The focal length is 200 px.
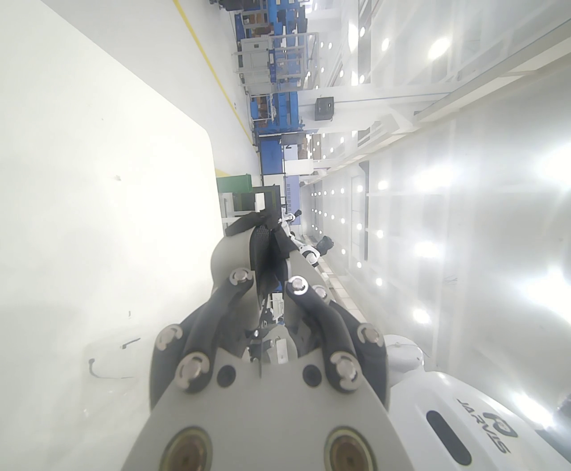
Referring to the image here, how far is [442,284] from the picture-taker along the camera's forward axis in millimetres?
3854

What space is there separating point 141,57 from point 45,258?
1.964 metres

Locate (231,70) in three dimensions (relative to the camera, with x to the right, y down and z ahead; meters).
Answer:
(-0.831, -3.127, 3.808)

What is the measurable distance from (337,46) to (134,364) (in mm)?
6886

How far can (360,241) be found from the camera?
599.5cm

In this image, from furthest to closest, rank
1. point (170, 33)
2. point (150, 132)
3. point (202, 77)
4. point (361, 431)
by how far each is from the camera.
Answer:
point (202, 77) > point (170, 33) > point (150, 132) > point (361, 431)

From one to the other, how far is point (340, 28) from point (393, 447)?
23.102 feet

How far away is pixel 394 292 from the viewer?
494.4 centimetres

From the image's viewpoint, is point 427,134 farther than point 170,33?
Yes

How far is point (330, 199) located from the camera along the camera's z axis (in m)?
6.561

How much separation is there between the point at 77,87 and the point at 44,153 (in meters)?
0.106

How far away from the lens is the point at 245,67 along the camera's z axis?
437.1cm

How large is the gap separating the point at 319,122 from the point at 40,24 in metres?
5.463

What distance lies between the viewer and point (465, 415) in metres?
0.315

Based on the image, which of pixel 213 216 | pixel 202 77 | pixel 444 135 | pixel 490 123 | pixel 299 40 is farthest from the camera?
pixel 299 40

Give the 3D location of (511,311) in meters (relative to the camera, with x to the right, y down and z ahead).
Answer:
(3.540, 1.165, 2.982)

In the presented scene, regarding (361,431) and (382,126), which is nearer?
(361,431)

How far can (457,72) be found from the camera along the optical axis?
10.939 ft

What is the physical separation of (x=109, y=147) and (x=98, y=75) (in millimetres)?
96

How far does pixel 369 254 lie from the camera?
224.72 inches

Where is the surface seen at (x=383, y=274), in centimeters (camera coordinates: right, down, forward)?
(286.5, 107.0, 522.4)

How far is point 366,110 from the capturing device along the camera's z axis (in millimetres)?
4459

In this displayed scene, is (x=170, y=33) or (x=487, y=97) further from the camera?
(x=487, y=97)
